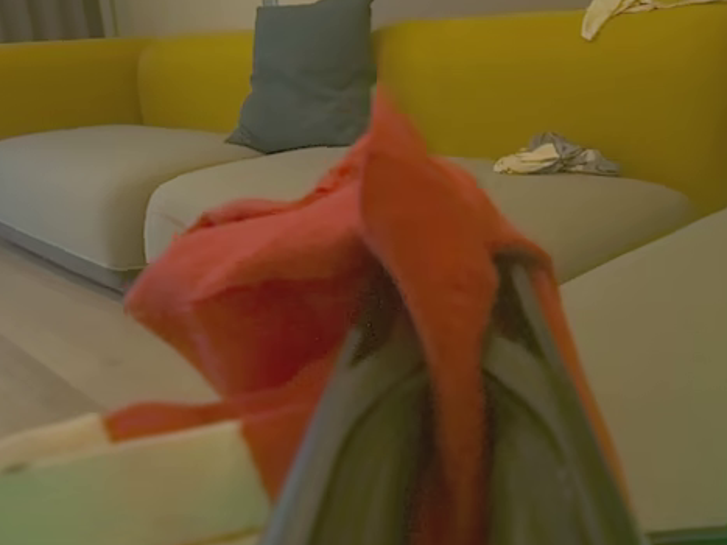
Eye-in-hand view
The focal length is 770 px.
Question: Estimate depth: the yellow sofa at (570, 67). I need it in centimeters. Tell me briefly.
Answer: I'd say 151 cm.

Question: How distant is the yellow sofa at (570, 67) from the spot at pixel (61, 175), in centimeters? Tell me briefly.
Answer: Around 136 cm.

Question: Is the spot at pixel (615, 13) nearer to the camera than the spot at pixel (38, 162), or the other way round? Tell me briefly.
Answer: The spot at pixel (615, 13).

